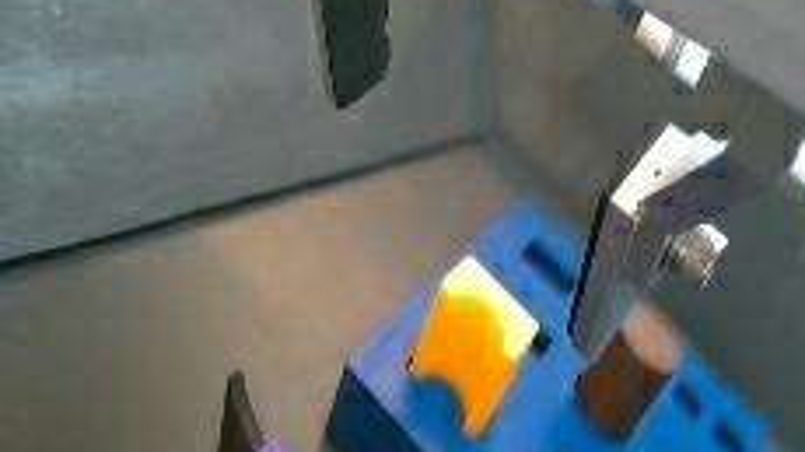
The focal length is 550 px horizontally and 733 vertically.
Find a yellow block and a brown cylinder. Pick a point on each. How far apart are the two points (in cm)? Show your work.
Yellow block: at (477, 334), depth ≈ 29.3 cm
Brown cylinder: at (624, 383), depth ≈ 31.7 cm
Gap in the image plane ≈ 9.0 cm
Depth gap = 31.7 - 29.3 = 2.4 cm
Straight-line distance = √(gap in the image plane² + depth gap²) = √(9.0² + 2.4²) = 9.3 cm
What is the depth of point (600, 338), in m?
0.130
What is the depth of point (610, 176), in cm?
55.2
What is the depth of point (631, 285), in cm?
11.8
